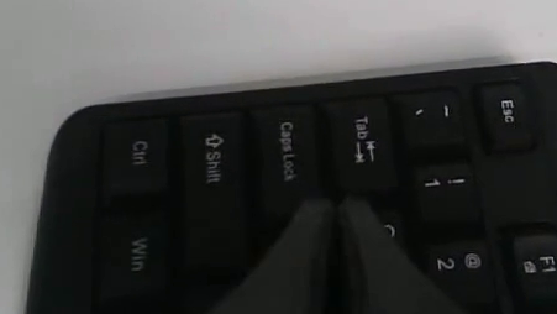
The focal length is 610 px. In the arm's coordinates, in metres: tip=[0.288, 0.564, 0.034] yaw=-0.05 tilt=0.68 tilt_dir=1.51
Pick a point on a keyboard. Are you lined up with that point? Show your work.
Keyboard: at (171, 195)
Going straight down, the gripper lands at: (329, 282)
Error right in the picture ~ -0.040 m
Error up in the picture ~ 0.019 m
Picture right, in the arm's axes = (cos(yaw), sin(yaw)) = (cos(-0.05), sin(-0.05)) = (0.999, -0.050)
Picture up, in the arm's axes = (-sin(yaw), cos(yaw)) = (0.050, 0.999)
Move = error right * picture right + error up * picture up = -0.040 * (0.999, -0.050) + 0.019 * (0.050, 0.999) = (-0.039, 0.021) m
Goal = tip + move = (0.288, 0.564) + (-0.039, 0.021) = (0.249, 0.585) m
Length of the move = sqrt((-0.039)**2 + 0.021**2) = 0.044 m
Lined up (within 0.02 m)? 0.044 >= 0.02, so no
